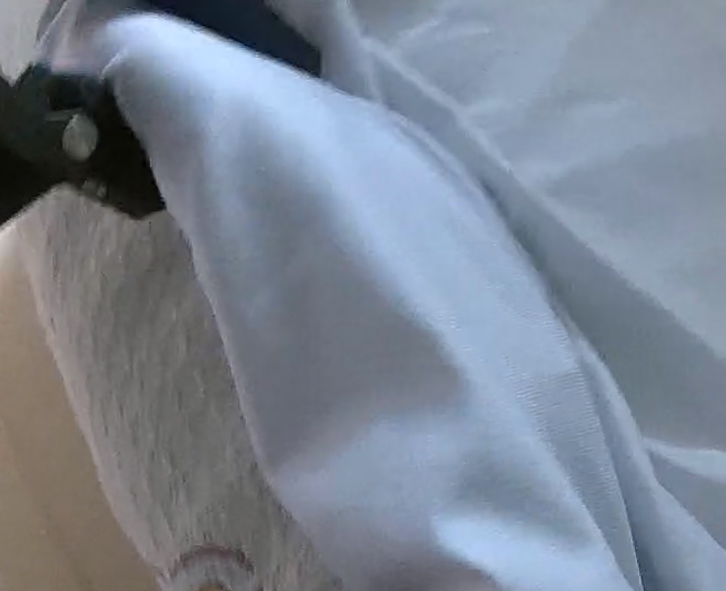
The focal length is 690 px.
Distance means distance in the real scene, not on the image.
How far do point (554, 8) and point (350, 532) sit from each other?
17.3cm

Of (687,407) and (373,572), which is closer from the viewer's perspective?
(373,572)

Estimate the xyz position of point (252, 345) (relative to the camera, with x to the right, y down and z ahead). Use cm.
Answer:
(-1.7, 0.7, 10.3)

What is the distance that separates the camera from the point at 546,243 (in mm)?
158

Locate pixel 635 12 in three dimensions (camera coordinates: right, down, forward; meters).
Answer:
(0.077, -0.093, 0.192)

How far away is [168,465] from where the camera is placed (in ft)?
0.439

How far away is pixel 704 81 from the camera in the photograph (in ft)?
0.582

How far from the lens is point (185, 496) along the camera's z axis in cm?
13.1

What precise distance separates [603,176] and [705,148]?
0.104ft

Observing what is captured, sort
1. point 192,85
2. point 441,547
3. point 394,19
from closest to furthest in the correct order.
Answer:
point 441,547 < point 192,85 < point 394,19

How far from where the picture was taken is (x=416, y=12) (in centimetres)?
20.0

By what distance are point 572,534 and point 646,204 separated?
107 mm

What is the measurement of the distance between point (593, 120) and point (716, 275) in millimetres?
55

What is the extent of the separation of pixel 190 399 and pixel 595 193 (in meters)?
0.108

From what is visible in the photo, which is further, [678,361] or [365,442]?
[678,361]

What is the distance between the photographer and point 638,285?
0.491 ft

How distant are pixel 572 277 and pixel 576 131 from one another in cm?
4.6

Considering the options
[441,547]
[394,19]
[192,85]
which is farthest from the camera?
[394,19]

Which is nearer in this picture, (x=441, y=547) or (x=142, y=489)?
(x=441, y=547)

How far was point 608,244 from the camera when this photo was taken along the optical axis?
0.159 m

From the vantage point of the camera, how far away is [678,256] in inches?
6.12

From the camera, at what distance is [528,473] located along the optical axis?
3.40 inches

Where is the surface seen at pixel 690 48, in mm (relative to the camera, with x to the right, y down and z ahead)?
(92, -81, 184)
